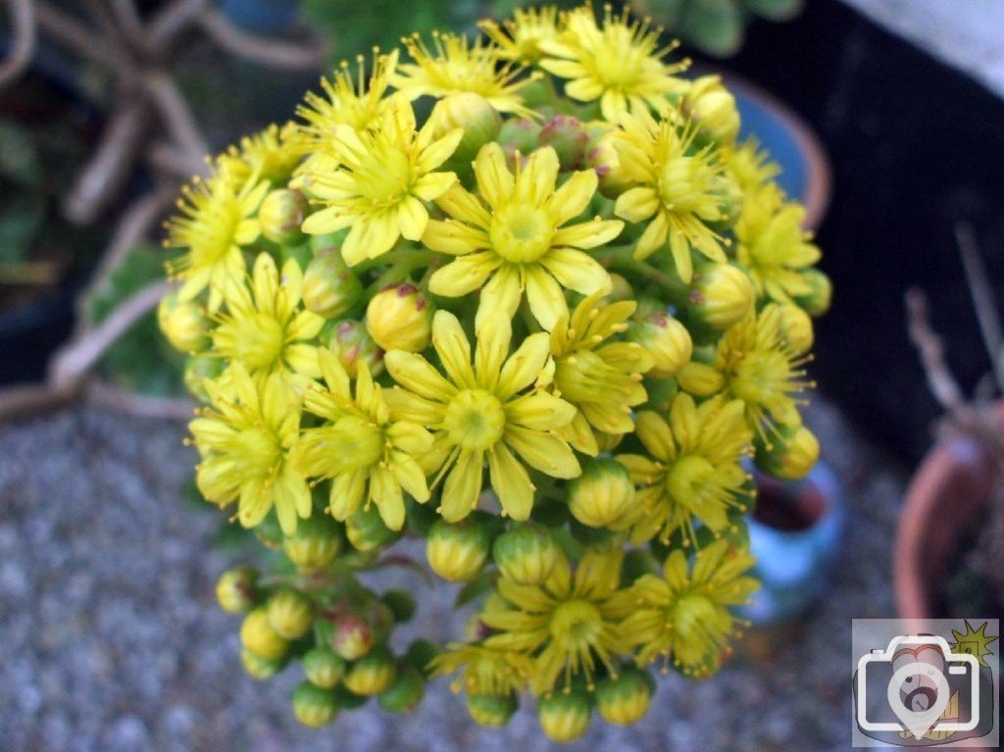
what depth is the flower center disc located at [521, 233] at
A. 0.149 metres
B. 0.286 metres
A
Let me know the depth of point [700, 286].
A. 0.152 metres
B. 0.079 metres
A
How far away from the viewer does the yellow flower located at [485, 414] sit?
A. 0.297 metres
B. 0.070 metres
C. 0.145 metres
C
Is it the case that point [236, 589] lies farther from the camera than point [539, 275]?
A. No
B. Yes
B
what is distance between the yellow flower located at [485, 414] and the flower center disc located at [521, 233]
0.020 metres
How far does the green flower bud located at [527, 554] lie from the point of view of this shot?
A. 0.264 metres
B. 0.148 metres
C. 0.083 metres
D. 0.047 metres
B
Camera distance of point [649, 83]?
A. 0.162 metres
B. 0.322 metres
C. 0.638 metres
A
